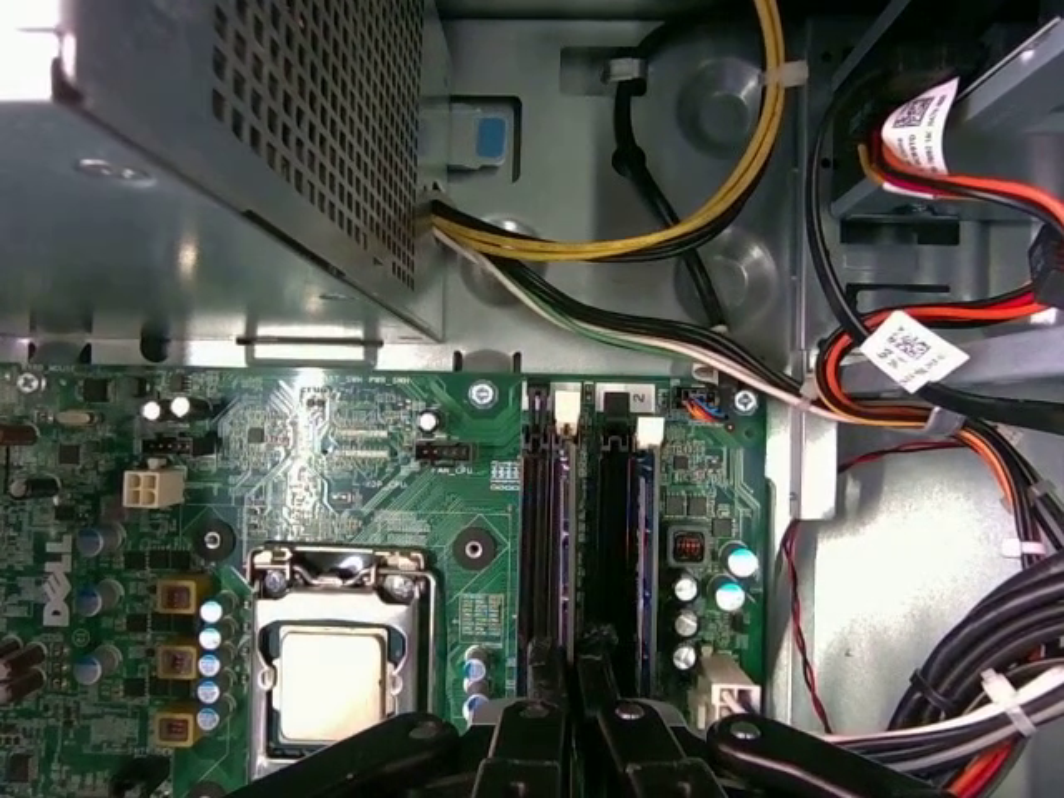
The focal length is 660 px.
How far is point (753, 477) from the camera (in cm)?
18.2
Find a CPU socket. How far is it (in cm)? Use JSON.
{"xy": [344, 615], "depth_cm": 18.0}
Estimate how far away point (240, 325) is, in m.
0.165
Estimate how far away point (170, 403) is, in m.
0.186
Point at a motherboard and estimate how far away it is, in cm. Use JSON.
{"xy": [260, 564], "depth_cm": 18.3}
